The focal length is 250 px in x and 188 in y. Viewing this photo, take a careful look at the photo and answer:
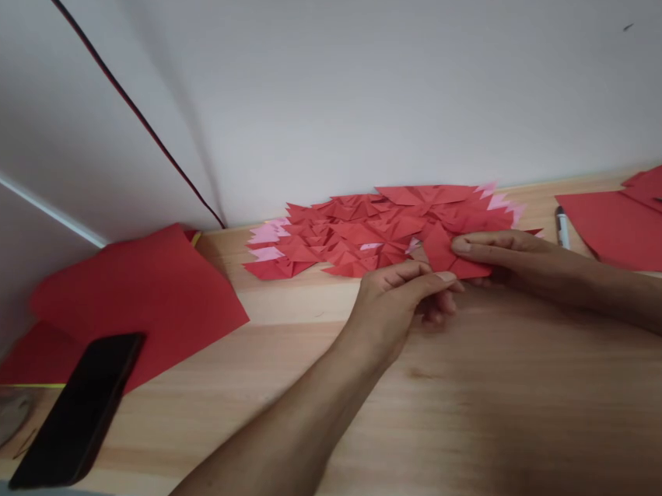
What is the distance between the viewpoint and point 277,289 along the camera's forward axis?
329mm

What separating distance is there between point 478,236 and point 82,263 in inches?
23.44

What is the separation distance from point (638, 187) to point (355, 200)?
344 mm

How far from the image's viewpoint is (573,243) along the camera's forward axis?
261 millimetres

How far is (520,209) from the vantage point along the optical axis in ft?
0.956

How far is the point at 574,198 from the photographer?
29.8 cm

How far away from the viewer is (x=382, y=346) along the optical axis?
18.4cm

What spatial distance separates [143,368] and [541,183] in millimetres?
593

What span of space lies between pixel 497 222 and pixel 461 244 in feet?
0.383

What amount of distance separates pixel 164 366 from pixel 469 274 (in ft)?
1.184

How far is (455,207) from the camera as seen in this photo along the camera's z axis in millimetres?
313

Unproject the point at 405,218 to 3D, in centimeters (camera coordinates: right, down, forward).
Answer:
(9.9, -5.2, 32.0)

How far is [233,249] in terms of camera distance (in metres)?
0.422

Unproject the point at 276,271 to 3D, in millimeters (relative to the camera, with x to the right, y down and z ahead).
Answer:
(-73, 42, 344)

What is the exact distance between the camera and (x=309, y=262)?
335 millimetres

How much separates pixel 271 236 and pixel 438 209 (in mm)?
250

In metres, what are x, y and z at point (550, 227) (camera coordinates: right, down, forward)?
(0.259, -0.033, 0.283)

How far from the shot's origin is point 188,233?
0.461 m
